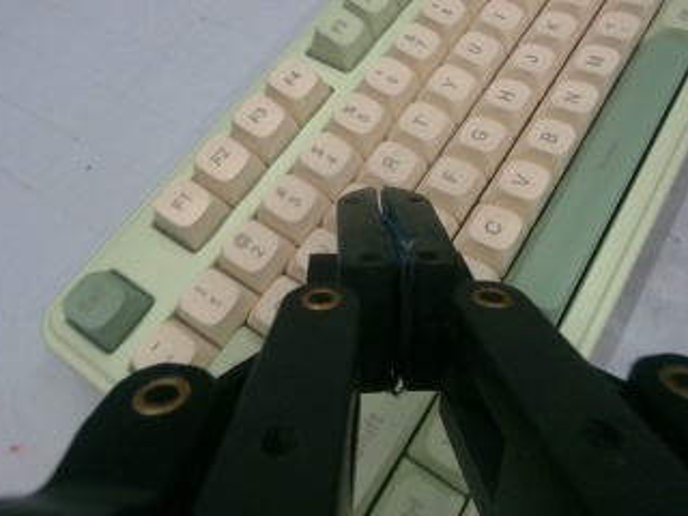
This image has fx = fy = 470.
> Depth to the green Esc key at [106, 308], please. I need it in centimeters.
13.2 cm
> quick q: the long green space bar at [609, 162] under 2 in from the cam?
Nope
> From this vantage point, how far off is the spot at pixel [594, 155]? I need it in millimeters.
141 mm
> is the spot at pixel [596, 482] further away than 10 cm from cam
Nope
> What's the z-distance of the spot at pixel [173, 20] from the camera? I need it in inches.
9.7 in
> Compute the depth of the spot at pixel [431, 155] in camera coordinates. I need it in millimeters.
151 mm
